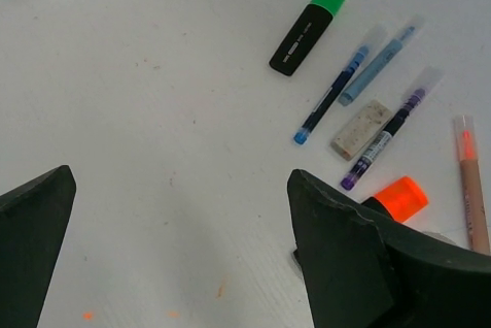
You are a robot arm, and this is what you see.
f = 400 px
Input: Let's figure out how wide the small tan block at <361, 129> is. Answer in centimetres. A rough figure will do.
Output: 2 centimetres
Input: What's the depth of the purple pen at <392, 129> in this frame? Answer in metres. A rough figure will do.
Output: 0.32 metres
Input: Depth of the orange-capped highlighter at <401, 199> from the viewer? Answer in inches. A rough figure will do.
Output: 11 inches
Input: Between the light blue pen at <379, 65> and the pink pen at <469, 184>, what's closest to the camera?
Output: the pink pen
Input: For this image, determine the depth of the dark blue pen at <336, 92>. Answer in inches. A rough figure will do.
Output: 14 inches
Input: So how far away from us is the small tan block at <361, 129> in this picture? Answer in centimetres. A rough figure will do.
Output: 32 centimetres
